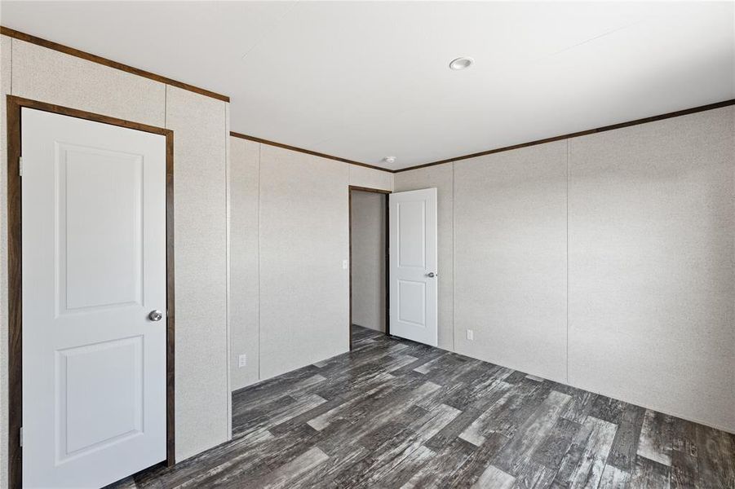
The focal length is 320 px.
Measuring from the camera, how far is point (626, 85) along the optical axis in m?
2.10

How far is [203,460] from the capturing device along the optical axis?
6.86ft

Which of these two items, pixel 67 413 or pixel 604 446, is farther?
pixel 604 446

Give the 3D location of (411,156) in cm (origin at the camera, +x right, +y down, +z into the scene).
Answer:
(54, -109, 391)

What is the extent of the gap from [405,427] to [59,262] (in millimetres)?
2458

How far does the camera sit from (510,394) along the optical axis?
9.82 feet

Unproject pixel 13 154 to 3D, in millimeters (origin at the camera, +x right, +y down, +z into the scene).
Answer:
(-1729, -440, 1557)

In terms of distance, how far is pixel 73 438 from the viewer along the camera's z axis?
1.71 m

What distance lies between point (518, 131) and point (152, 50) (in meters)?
2.91

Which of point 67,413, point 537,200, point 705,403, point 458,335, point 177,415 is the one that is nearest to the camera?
point 67,413

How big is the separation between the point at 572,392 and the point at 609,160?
2181 millimetres

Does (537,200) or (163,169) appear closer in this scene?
(163,169)

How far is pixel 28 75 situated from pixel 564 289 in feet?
13.6

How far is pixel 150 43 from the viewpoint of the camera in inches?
65.7

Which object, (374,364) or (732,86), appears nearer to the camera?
(732,86)

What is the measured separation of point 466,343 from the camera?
155 inches

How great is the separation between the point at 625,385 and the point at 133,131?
4237 mm

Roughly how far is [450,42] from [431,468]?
98.6 inches

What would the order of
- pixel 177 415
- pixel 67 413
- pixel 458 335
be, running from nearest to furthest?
pixel 67 413
pixel 177 415
pixel 458 335

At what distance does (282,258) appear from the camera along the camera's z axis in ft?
11.3

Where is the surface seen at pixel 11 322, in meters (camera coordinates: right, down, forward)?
(-1.73, 0.38, 1.54)

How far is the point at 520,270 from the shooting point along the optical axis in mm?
3451

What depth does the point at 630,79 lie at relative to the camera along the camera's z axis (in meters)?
2.02
